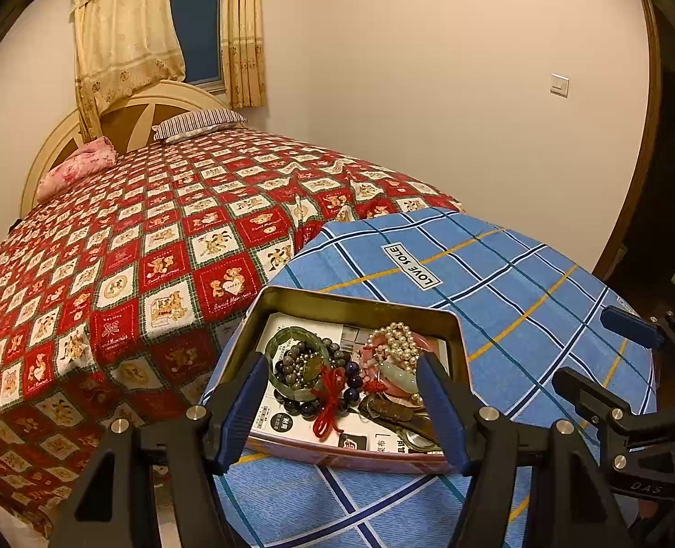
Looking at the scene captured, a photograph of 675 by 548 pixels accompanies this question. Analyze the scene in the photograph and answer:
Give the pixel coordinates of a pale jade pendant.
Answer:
(397,374)

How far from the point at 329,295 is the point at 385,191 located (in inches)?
15.52

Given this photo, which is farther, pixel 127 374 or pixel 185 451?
pixel 127 374

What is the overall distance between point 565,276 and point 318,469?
46.9cm

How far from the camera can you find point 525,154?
1029mm

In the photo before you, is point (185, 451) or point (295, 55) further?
point (295, 55)

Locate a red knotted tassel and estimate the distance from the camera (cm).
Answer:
(328,403), 20.5 cm

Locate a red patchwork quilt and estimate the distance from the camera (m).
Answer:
[132, 253], 0.422 m

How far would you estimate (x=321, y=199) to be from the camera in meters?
0.548

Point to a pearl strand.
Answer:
(397, 336)

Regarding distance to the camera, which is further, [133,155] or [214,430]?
[133,155]

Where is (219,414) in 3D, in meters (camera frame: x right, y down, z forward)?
(-0.037, 0.043, 0.074)

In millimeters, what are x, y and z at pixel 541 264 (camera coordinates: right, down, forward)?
(349, -20, 390)

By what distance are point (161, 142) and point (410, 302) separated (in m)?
2.022

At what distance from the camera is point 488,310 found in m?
0.325

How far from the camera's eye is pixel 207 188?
679 mm

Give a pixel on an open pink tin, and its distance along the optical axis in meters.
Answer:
(361, 304), 0.274 meters

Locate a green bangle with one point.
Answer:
(286,336)

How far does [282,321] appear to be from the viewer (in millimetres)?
295

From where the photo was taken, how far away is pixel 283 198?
1.813 ft

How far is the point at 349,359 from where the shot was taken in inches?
10.11

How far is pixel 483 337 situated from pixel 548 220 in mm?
1199

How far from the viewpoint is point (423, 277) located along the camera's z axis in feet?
1.222
